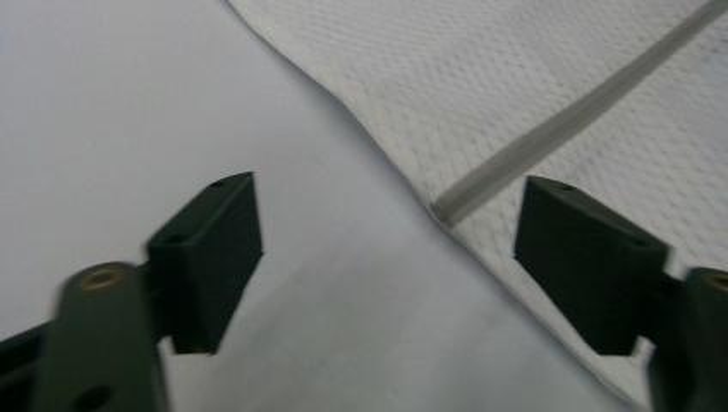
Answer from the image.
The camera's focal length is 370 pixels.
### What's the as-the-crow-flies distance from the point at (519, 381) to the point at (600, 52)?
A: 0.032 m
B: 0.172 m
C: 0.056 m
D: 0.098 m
B

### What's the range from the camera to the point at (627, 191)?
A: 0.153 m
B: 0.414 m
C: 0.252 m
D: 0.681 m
A

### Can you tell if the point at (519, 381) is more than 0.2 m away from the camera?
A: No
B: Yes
A

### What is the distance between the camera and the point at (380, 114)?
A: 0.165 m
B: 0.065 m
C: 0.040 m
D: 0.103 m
A

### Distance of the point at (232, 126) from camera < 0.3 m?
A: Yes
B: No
A

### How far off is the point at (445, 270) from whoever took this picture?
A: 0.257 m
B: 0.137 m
B

